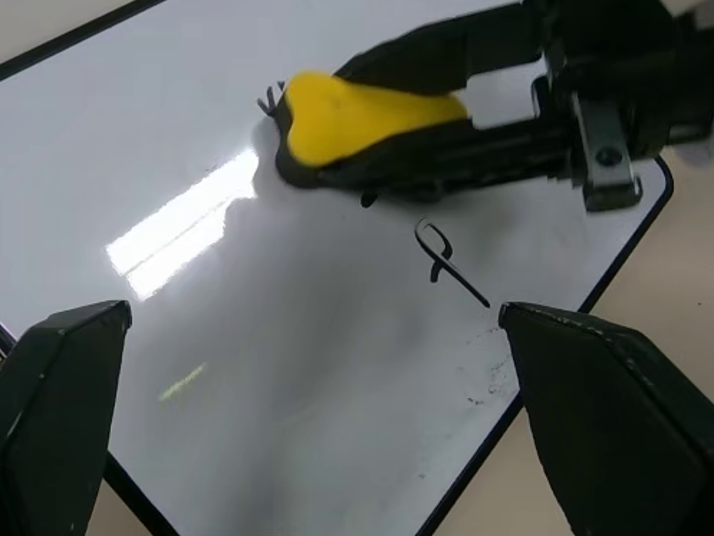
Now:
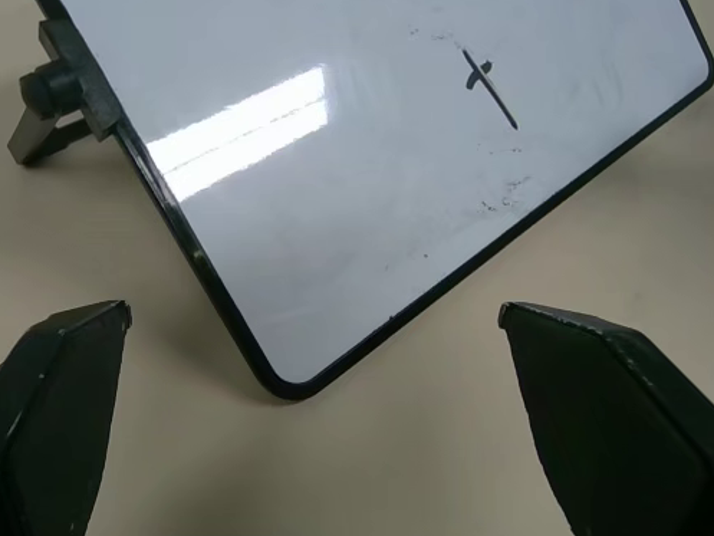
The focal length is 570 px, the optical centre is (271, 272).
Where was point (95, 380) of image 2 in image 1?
on the gripper
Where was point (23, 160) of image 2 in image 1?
hidden
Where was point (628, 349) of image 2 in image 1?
on the gripper
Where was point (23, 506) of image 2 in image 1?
on the gripper
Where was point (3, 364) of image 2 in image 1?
on the gripper
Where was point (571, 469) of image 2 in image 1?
on the gripper
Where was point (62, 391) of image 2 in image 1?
on the gripper
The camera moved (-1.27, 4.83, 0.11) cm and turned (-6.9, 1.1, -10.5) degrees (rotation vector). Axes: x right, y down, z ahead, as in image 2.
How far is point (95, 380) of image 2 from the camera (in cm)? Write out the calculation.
Same point in image 1: it moves with the camera, so can't triangulate
Depth by eye ≈ 8.6 cm
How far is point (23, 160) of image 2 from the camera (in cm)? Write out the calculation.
Same point in image 1: hidden, so can't triangulate
Depth by eye ≈ 18.7 cm
